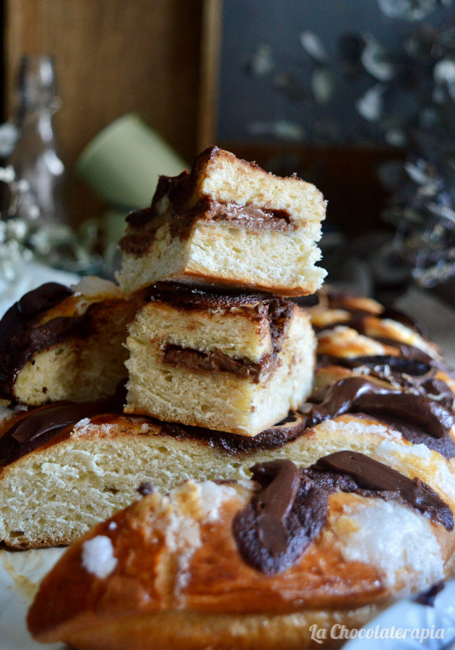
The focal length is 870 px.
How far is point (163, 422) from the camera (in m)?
0.272
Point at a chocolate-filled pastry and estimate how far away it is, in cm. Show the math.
Pixel: (227, 230)
Edge pixels: (125, 235), (320, 227)
Span in pixels = √((320 - 125)² + (235 - 227)²) = 195 px
True span ≈ 6.1 cm
Depth = focal length · true span / span in pixels = 870 · 6.1 / 195 = 27.2 cm
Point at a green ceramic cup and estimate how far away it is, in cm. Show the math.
Pixel: (127, 162)
Edge pixels: (81, 175), (173, 151)
Span in pixels = √((173 - 81)² + (175 - 151)²) = 95 px
True span ≈ 5.8 cm
Depth = focal length · true span / span in pixels = 870 · 5.8 / 95 = 53.1 cm
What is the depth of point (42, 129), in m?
0.533
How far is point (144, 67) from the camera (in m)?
0.638
